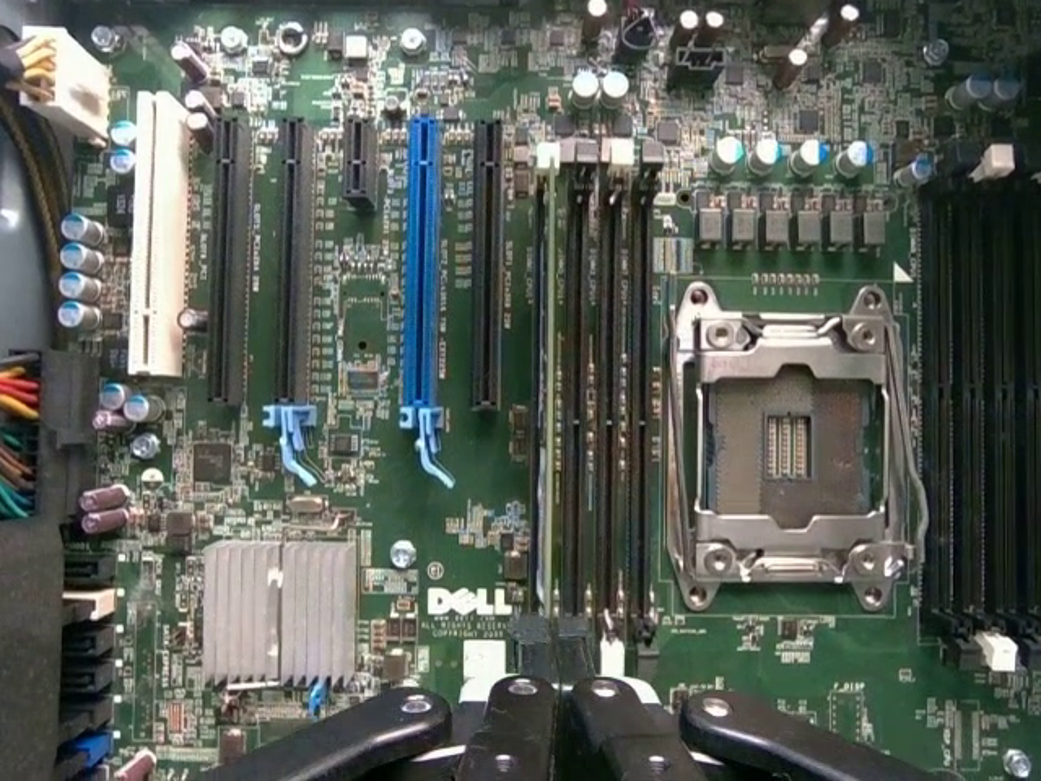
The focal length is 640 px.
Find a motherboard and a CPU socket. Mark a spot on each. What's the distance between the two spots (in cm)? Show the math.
Motherboard: pixel (493, 318), depth ≈ 20.0 cm
CPU socket: pixel (786, 464), depth ≈ 20.1 cm
Difference across the image ≈ 10.3 cm
Depth difference = 20.1 - 20.0 = 0.1 cm
Total distance = √(difference across the image² + depth difference²) = √(10.3² + 0.1²) = 10.3 cm
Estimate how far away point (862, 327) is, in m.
0.20
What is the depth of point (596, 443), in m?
0.20
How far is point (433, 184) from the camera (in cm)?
19.6
